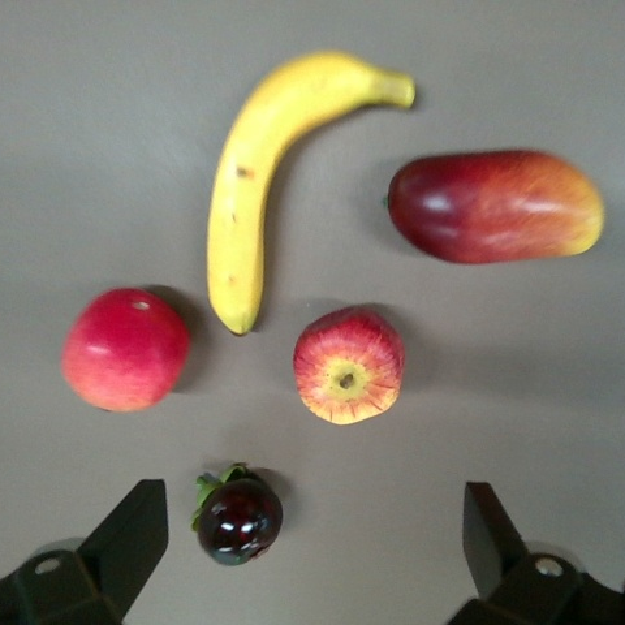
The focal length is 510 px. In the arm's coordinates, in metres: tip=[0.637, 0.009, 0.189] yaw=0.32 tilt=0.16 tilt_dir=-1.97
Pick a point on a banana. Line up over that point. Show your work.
Banana: at (318, 87)
Going straight down, the gripper lands at: (352, 378)
Gap right in the image ≈ -0.018 m
Gap up in the image ≈ 0.164 m
Image right, in the arm's axes = (cos(yaw), sin(yaw)) = (cos(0.32), sin(0.32)) = (0.949, 0.315)
Image up, in the arm's axes = (-sin(yaw), cos(yaw)) = (-0.315, 0.949)
Move = gap right · image right + gap up · image up = -0.018 · (0.949, 0.315) + 0.164 · (-0.315, 0.949) = (-0.069, 0.150) m
New position = tip + move = (0.637, 0.009) + (-0.069, 0.150) = (0.568, 0.159) m
Distance to move = √((-0.069)² + 0.150²) = 0.165 m
Lined up before the move (within 0.02 m)? 0.165 ≥ 0.02, so no
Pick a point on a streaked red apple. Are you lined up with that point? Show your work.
Streaked red apple: at (349, 354)
Going straight down, the gripper lands at: (352, 378)
Gap right in the image ≈ -0.002 m
Gap up in the image ≈ 0.014 m
Image right, in the arm's axes = (cos(yaw), sin(yaw)) = (cos(0.32), sin(0.32)) = (0.949, 0.315)
Image up, in the arm's axes = (-sin(yaw), cos(yaw)) = (-0.315, 0.949)
Move = gap right · image right + gap up · image up = -0.002 · (0.949, 0.315) + 0.014 · (-0.315, 0.949) = (-0.006, 0.013) m
New position = tip + move = (0.637, 0.009) + (-0.006, 0.013) = (0.631, 0.022) m
Distance to move = √((-0.006)² + 0.013²) = 0.014 m
Lined up (within 0.02 m)? 0.014 < 0.02, so yes
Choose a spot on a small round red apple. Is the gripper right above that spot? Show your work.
Small round red apple: at (126, 344)
Going straight down, the gripper lands at: (352, 378)
Gap right in the image ≈ -0.136 m
Gap up in the image ≈ 0.020 m
Image right, in the arm's axes = (cos(yaw), sin(yaw)) = (cos(0.32), sin(0.32)) = (0.949, 0.315)
Image up, in the arm's axes = (-sin(yaw), cos(yaw)) = (-0.315, 0.949)
Move = gap right · image right + gap up · image up = -0.136 · (0.949, 0.315) + 0.020 · (-0.315, 0.949) = (-0.135, -0.024) m
New position = tip + move = (0.637, 0.009) + (-0.135, -0.024) = (0.502, -0.015) m
Distance to move = √((-0.135)² + (-0.024)²) = 0.137 m
Lined up (within 0.02 m)? 0.137 ≥ 0.02, so no
